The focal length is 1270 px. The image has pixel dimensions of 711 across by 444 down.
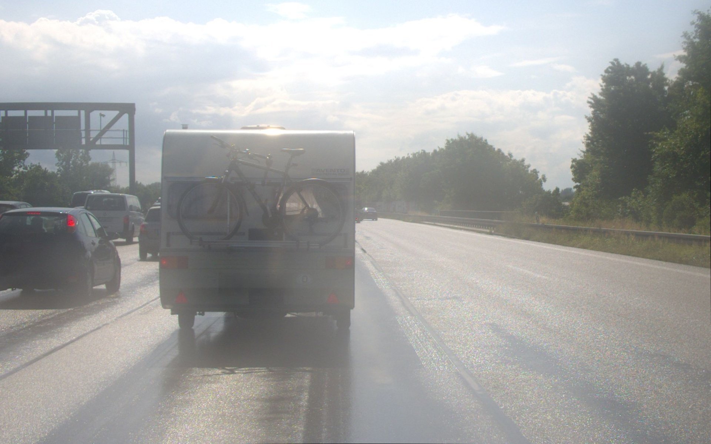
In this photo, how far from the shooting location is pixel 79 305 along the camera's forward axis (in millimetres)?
18862

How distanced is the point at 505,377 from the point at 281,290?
3403 mm

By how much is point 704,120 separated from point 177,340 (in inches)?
1637

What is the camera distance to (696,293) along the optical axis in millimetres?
22510

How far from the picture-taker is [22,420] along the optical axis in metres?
8.98

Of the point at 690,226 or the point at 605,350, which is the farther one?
the point at 690,226

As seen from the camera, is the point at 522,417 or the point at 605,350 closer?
the point at 522,417

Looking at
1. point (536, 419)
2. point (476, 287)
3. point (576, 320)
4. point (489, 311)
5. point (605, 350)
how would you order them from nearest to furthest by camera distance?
point (536, 419) < point (605, 350) < point (576, 320) < point (489, 311) < point (476, 287)

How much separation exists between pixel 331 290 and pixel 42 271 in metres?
6.83

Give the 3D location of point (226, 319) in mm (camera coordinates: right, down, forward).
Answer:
(-1382, 1104, 13853)

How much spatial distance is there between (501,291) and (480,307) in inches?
142

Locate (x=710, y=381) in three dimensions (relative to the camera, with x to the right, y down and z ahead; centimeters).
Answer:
(313, 143, 1111)

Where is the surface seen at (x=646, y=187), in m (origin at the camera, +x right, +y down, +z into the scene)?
(14.03, -1.45, 60.78)

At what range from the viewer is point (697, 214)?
151 feet

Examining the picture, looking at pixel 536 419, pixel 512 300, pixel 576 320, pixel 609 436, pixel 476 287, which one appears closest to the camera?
pixel 609 436

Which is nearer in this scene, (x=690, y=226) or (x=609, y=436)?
(x=609, y=436)

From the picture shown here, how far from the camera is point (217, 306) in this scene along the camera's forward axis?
13.7 metres

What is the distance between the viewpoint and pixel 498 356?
13.1m

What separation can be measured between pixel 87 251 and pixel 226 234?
19.9 feet

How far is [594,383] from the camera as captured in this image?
1089 cm

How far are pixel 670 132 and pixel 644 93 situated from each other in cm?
1266

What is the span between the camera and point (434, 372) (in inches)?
466

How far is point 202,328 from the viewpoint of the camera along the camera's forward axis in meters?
13.7
